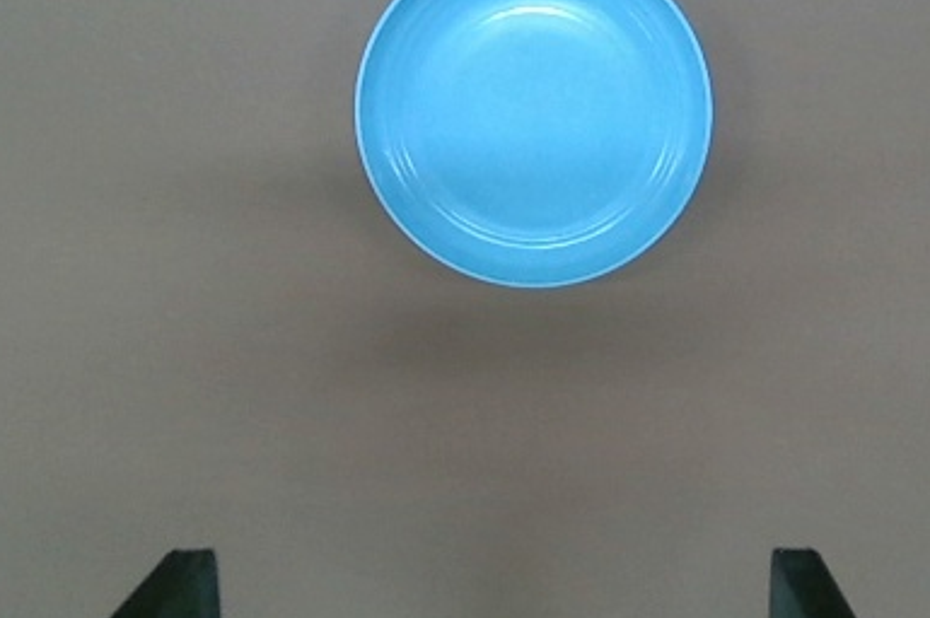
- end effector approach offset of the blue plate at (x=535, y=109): 383 mm
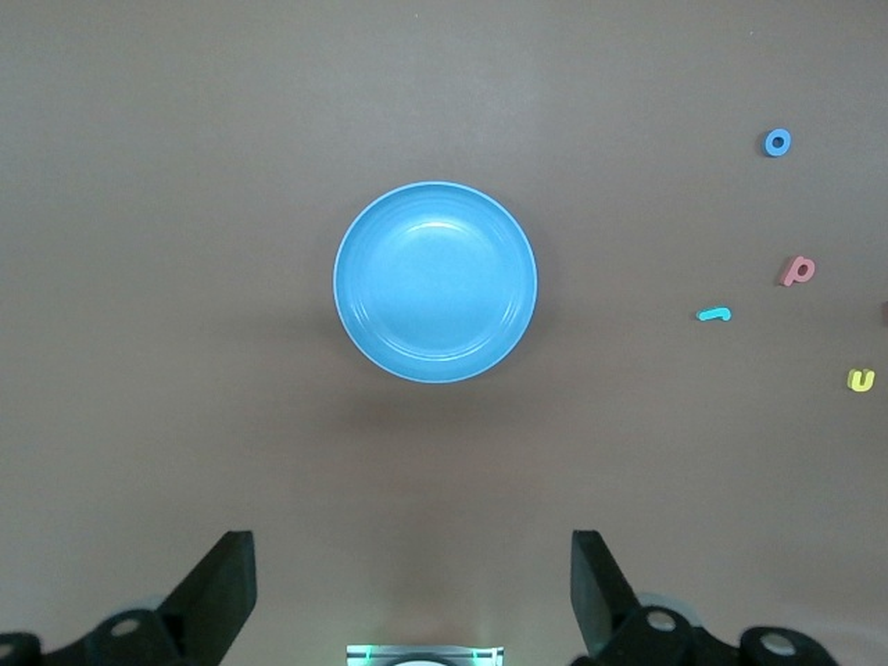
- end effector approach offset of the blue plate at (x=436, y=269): 385 mm
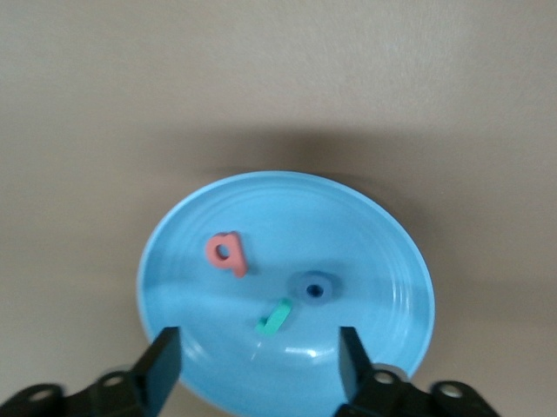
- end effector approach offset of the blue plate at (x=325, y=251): 68 mm
